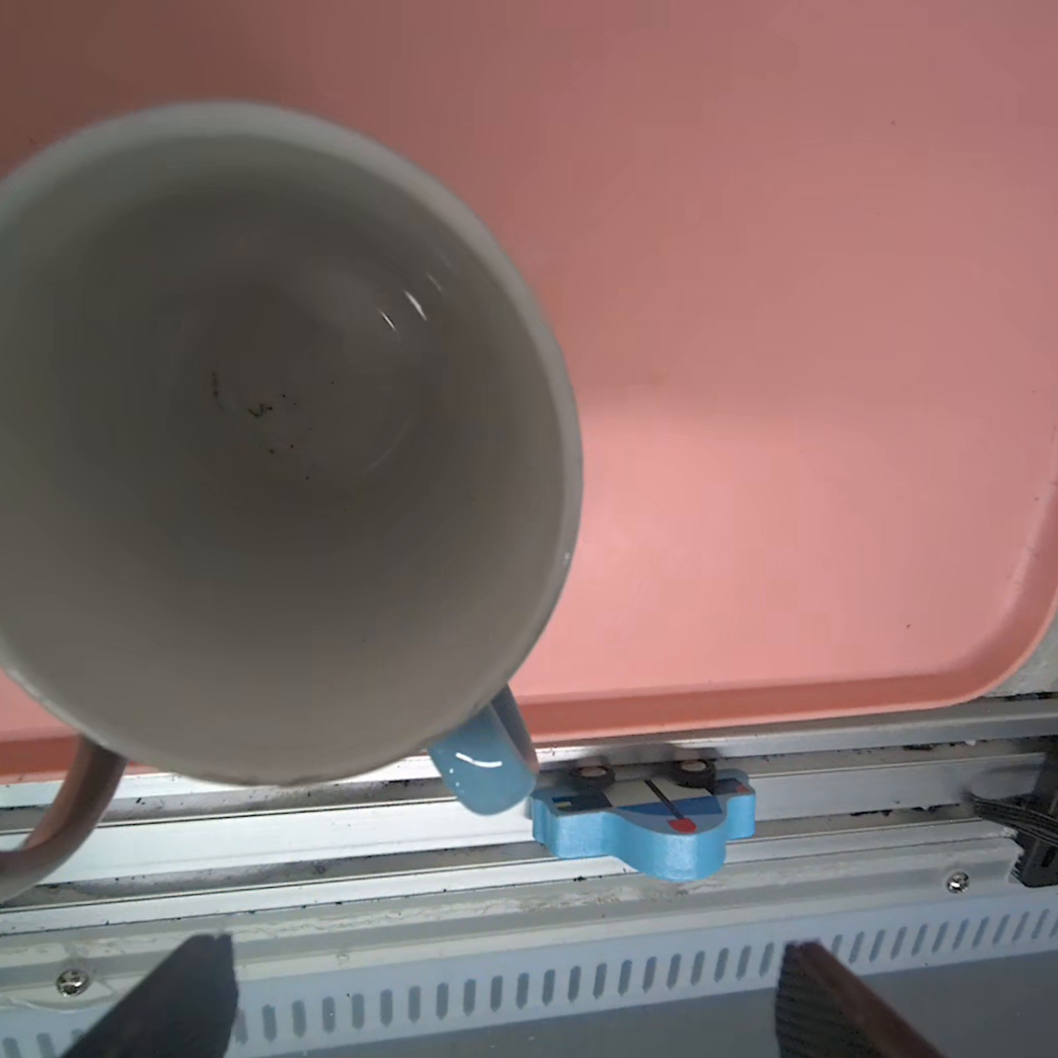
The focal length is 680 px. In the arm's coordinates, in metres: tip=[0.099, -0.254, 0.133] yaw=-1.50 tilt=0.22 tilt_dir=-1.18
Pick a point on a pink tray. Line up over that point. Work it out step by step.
Pink tray: at (833, 169)
Spot straight below the gripper: (471, 753)
Error right in the image: about 0.112 m
Error up in the image: about 0.104 m
Image right, in the arm's axes = (cos(yaw), sin(yaw)) = (cos(-1.50), sin(-1.50)) = (0.071, -0.997)
Image up, in the arm's axes = (-sin(yaw), cos(yaw)) = (0.997, 0.071)
Move = error right * image right + error up * image up = 0.112 * (0.071, -0.997) + 0.104 * (0.997, 0.071) = (0.112, -0.104) m
Goal = tip + move = (0.099, -0.254) + (0.112, -0.104) = (0.211, -0.358) m
Distance to move = sqrt(0.112^2 + (-0.104)^2) = 0.153 m
Lined up already (within 0.02 m)? 0.153 >= 0.02, so no
